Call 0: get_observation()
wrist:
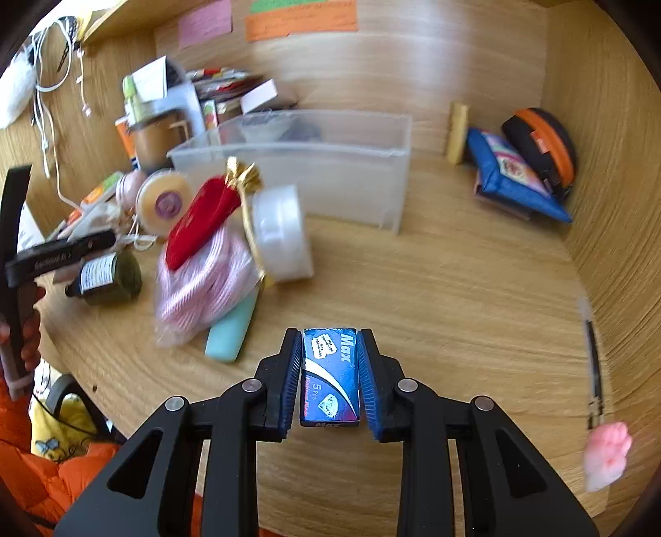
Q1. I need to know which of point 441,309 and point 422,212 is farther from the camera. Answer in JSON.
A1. {"estimate": "point 422,212"}

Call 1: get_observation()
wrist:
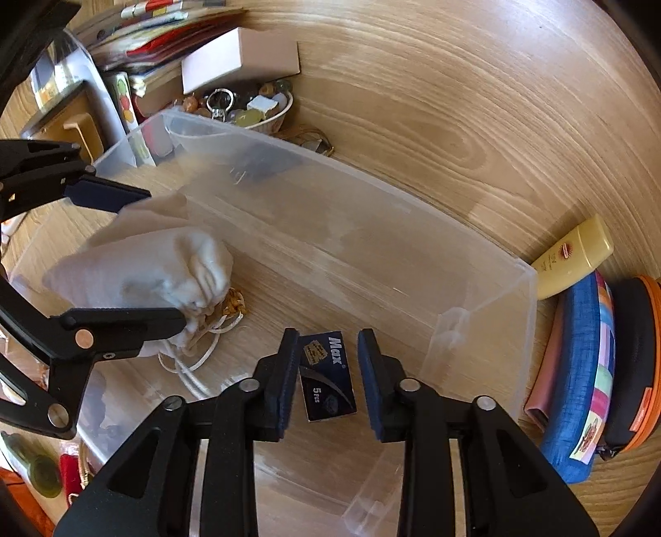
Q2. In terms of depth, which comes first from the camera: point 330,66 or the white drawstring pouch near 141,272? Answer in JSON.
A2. {"estimate": "white drawstring pouch near 141,272"}

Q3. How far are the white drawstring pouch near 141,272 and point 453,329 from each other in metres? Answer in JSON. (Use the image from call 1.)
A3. {"estimate_m": 0.176}

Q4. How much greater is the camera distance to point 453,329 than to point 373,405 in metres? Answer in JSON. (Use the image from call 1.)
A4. {"estimate_m": 0.070}

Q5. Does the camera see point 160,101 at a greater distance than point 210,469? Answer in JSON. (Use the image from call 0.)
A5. {"estimate": true}

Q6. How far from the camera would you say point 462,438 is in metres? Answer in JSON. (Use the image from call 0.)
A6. {"estimate_m": 0.061}

